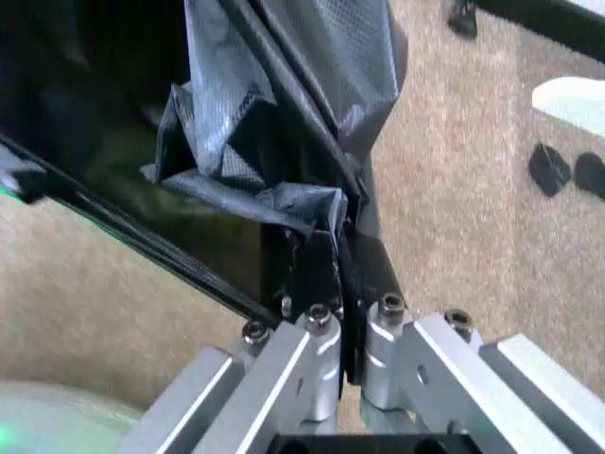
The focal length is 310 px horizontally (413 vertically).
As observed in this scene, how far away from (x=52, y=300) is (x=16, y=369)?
0.203 ft

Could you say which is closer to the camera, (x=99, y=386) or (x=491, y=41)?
(x=99, y=386)

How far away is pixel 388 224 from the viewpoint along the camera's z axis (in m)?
0.43

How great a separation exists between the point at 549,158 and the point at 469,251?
0.19m

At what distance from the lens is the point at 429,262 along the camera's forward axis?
1.412 feet

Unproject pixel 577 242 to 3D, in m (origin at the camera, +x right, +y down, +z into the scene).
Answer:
(0.429, 0.016, 0.468)

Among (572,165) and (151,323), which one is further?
(572,165)

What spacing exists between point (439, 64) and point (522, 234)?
234 millimetres

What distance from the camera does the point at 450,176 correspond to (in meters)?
0.46

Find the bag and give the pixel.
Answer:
(285, 152)

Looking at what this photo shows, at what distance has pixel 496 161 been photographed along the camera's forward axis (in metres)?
0.47

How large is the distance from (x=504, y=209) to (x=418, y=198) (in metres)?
0.14

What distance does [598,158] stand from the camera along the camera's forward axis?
49.4cm

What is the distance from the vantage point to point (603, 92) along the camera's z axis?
1.446 feet

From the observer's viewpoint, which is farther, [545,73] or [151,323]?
[545,73]

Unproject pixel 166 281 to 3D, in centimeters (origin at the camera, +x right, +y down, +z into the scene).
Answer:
(-15.7, 4.6, 36.1)

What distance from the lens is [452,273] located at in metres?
0.43

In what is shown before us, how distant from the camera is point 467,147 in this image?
0.47 m
